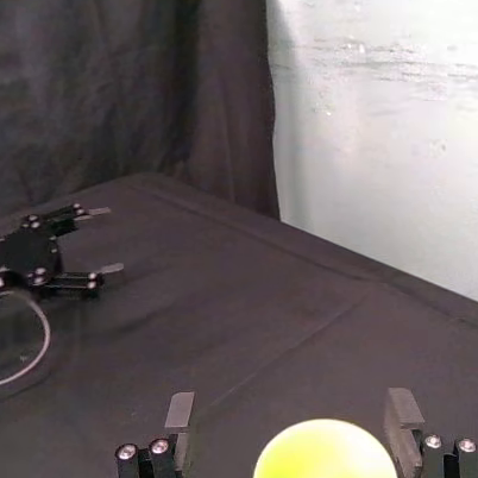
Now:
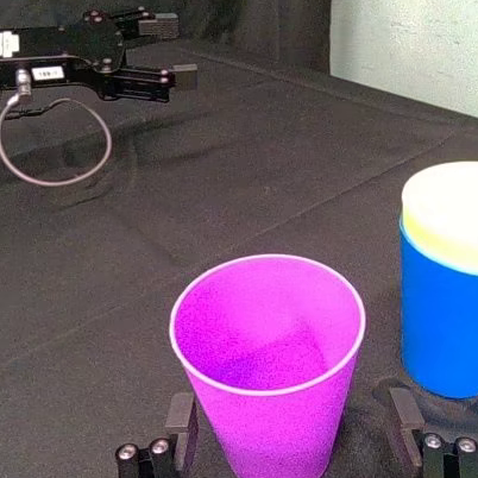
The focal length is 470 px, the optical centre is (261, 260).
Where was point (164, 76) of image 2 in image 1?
[92, 280]
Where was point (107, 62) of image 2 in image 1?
[40, 272]
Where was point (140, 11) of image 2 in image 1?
[76, 208]
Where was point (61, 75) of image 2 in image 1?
[0, 284]
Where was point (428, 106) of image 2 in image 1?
[352, 255]
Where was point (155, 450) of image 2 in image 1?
on the gripper
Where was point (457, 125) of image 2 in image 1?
[374, 280]
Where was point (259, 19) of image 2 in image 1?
[211, 150]
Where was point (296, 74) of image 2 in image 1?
[238, 217]
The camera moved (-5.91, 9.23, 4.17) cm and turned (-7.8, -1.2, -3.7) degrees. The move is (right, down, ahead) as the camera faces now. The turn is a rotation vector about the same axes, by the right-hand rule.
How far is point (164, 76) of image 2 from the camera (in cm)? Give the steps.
In image 1: (92, 280)
Lens distortion: small
Without the rotation = (92, 280) rotated by (7.8, 1.2, 3.7) degrees = (103, 205)
Shift in y = 205 - 76 = 129 px
Pixels from centre = 205 - 260 = -55 px
Depth = (focal length * move down - pixels from centre * move ahead) / shift = (470 * 9.23 - (-55) * 4.17) / 129 = (4338.1 - (-229.35)) / 129 = 4567.45 / 129 = 35.4 cm
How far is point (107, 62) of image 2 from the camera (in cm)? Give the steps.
In image 1: (40, 272)
Lens distortion: small
Without the rotation = (40, 272) rotated by (7.8, 1.2, 3.7) degrees = (52, 194)
Shift in y = 194 - 62 = 132 px
Pixels from centre = 194 - 260 = -66 px
Depth = (focal length * move down - pixels from centre * move ahead) / shift = (470 * 9.23 - (-66) * 4.17) / 132 = (4338.1 - (-275.22)) / 132 = 4613.32 / 132 = 34.9 cm
